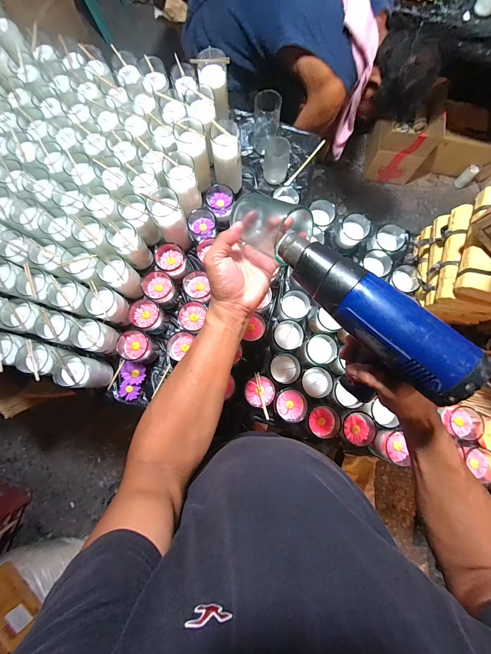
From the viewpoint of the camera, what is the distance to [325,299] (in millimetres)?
311

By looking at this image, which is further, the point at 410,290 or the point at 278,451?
the point at 410,290

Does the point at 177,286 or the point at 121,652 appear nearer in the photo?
the point at 121,652

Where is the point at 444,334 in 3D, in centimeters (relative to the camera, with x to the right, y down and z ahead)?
(19.1, 0.8, 26.1)

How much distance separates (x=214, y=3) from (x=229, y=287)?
967mm

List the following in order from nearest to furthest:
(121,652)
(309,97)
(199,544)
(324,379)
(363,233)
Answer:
(121,652)
(199,544)
(324,379)
(363,233)
(309,97)

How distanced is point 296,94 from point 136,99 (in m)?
0.502

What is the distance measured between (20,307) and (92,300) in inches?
6.32

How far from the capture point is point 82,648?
152 millimetres

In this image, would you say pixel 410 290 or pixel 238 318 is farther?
pixel 410 290

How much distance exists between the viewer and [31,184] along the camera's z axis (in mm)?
648

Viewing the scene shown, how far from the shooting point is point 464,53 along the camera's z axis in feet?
3.194

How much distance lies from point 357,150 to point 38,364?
1780mm

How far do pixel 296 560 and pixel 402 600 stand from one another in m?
0.082

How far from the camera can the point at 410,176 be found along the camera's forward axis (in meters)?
1.523

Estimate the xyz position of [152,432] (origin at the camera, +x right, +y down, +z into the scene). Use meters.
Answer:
(-0.115, 0.131, 0.333)

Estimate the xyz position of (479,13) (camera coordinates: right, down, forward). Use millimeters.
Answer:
(780, -1045, 911)

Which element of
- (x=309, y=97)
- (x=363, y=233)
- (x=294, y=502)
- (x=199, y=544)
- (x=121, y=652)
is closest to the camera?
(x=121, y=652)

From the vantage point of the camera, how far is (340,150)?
3.307ft

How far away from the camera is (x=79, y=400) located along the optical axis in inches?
48.97

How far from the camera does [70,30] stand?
53.08 inches

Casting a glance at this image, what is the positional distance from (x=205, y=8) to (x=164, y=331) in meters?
0.949

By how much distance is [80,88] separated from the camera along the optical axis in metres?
0.686
